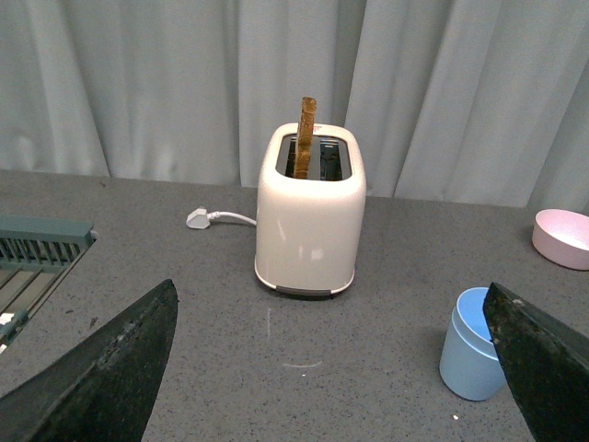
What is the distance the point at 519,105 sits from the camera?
2.032 feet

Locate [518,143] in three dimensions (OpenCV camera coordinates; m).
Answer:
(0.404, -0.150, 0.656)

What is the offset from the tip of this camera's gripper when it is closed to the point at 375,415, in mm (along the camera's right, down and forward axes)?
(71, 170, 262)

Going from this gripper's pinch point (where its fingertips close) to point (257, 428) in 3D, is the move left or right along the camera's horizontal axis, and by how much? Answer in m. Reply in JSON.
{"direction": "left", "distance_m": 0.045}

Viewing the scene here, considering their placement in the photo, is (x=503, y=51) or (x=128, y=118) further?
(x=128, y=118)

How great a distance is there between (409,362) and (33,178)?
772 millimetres

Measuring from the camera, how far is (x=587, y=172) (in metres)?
0.679

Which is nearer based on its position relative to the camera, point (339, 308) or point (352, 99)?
point (339, 308)

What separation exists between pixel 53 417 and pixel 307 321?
417 millimetres

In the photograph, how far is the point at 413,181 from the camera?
2.321ft

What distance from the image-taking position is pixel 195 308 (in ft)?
1.540

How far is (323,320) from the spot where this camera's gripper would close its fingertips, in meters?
0.376

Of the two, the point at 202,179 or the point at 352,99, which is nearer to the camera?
the point at 352,99

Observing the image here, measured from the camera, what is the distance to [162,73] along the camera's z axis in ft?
2.085

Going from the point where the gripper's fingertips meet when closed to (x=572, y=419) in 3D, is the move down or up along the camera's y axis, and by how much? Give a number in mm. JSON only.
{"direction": "down", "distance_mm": 20}

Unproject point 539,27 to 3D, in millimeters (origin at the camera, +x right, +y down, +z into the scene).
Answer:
(373, -302, 553)

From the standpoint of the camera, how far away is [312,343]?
433 millimetres

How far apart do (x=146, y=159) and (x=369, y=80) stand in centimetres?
45.5

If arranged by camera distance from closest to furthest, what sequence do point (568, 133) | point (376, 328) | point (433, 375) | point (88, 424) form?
point (88, 424) → point (433, 375) → point (376, 328) → point (568, 133)

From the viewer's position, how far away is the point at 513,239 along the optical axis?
25.25 inches

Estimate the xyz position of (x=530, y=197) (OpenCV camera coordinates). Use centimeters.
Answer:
(47.4, -5.8, 73.0)

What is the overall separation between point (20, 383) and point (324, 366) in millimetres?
316

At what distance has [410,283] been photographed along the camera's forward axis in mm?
531

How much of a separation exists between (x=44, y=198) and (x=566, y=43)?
91.9 centimetres

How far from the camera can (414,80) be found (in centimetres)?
61.4

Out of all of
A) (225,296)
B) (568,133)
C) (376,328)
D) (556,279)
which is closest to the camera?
(376,328)

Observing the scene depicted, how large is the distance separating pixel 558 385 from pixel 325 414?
1.073 feet
